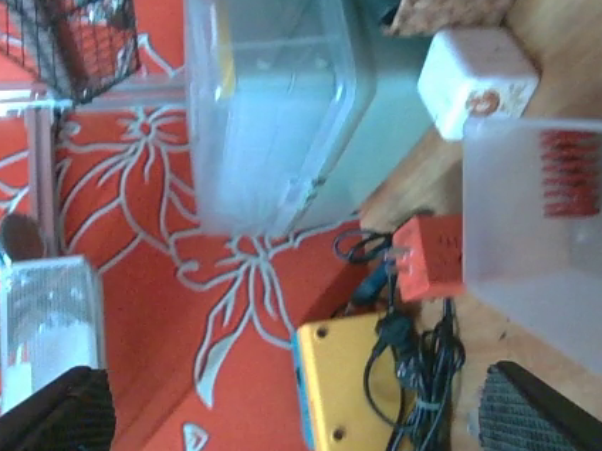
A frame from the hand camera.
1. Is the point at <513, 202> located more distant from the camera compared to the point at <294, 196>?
No
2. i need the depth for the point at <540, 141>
32.7 cm
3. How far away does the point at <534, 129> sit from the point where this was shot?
32.6 cm
